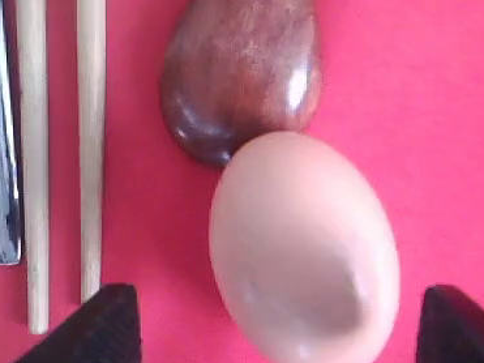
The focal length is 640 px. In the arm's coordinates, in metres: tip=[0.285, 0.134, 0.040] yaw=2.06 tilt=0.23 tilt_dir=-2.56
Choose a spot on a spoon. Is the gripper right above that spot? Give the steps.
Spoon: pixel (243, 60)
Going straight down, the gripper lands at: (283, 305)
Error right in the picture ≈ -0.010 m
Error up in the picture ≈ 0.051 m
Picture right, in the arm's axes = (cos(yaw), sin(yaw)) = (cos(2.06), sin(2.06)) = (-0.470, 0.883)
Picture up, in the arm's axes = (-sin(yaw), cos(yaw)) = (-0.883, -0.470)
Move = error right × picture right + error up × picture up = -0.010 × (-0.470, 0.883) + 0.051 × (-0.883, -0.470) = (-0.040, -0.033) m
New position = tip + move = (0.285, 0.134) + (-0.040, -0.033) = (0.245, 0.101) m
Distance to move = √((-0.040)² + (-0.033)²) = 0.052 m
Lined up (within 0.02 m)? 0.052 ≥ 0.02, so no
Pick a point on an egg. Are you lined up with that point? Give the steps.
Egg: pixel (304, 253)
Going straight down, the gripper lands at: (283, 305)
Error right in the picture ≈ 0.004 m
Error up in the picture ≈ 0.012 m
Picture right, in the arm's axes = (cos(yaw), sin(yaw)) = (cos(2.06), sin(2.06)) = (-0.470, 0.883)
Picture up, in the arm's axes = (-sin(yaw), cos(yaw)) = (-0.883, -0.470)
Move = error right × picture right + error up × picture up = 0.004 × (-0.470, 0.883) + 0.012 × (-0.883, -0.470) = (-0.012, -0.002) m
New position = tip + move = (0.285, 0.134) + (-0.012, -0.002) = (0.273, 0.132) m
Distance to move = √((-0.012)² + (-0.002)²) = 0.012 m
Lined up (within 0.02 m)? 0.012 < 0.02, so yes
